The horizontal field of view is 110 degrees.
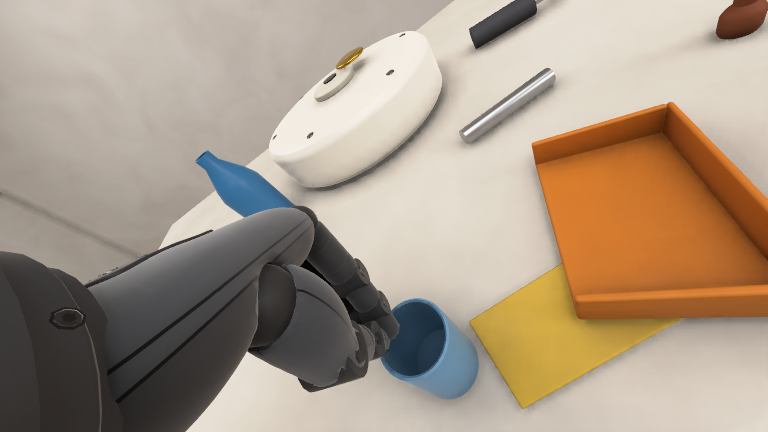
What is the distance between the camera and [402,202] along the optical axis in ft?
1.106

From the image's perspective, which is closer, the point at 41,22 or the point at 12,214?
the point at 41,22

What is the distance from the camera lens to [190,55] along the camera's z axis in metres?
1.820

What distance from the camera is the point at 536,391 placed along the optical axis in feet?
0.525

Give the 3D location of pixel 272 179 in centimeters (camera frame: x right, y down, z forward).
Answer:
(-26.5, -8.7, 64.5)

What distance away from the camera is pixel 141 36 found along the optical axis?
5.586 ft

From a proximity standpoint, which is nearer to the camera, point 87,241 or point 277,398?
point 277,398

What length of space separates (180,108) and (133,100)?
267 mm

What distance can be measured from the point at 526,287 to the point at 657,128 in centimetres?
16.4

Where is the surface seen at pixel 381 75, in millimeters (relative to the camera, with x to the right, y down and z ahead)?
(-4, -204, 395)

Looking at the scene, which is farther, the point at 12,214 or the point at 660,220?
the point at 12,214

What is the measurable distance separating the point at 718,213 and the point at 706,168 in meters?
0.031

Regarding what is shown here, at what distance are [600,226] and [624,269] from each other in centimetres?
3.5

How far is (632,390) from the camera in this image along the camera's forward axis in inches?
5.61

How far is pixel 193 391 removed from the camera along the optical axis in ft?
0.176

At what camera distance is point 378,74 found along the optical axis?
40.5 centimetres

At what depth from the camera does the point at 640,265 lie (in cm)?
16.7

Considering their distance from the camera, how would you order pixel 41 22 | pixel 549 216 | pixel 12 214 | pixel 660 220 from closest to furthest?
1. pixel 660 220
2. pixel 549 216
3. pixel 41 22
4. pixel 12 214

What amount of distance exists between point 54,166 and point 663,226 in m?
3.116

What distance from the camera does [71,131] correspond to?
1864mm

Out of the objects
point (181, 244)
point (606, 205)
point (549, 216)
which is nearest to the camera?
point (181, 244)

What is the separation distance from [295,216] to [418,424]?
0.550ft

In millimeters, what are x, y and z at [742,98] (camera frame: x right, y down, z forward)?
(267, -87, 202)
